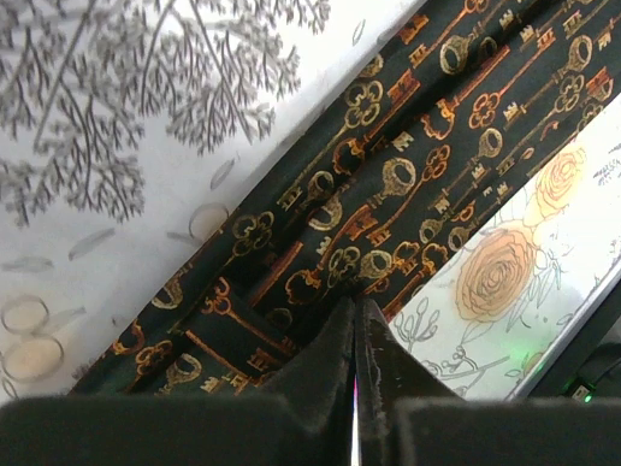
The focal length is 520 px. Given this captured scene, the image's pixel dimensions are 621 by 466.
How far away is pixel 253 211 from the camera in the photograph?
0.123 meters

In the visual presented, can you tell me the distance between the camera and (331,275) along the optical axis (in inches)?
5.27

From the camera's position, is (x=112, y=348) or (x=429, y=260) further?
(x=429, y=260)

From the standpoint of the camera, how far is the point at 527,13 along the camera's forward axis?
13.7 centimetres

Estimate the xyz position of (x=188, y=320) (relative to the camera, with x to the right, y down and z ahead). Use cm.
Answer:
(-2.8, 2.0, 12.3)

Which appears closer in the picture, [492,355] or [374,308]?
[374,308]

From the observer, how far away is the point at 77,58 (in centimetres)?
9.9

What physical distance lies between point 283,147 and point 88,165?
0.042 metres

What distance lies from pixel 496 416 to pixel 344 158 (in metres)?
0.101

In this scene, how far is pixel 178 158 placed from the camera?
114 mm

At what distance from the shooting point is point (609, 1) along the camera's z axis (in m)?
0.142

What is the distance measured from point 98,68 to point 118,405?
0.270 ft

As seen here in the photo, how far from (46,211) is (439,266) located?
10.0 centimetres

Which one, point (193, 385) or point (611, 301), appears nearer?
point (193, 385)

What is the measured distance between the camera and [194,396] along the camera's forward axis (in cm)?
3.5

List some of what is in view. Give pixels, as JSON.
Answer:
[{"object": "tie", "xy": [412, 158]}]

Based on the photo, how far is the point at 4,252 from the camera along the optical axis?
0.105 m

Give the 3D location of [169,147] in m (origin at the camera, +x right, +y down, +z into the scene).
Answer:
(-0.029, -0.018, 0.112)
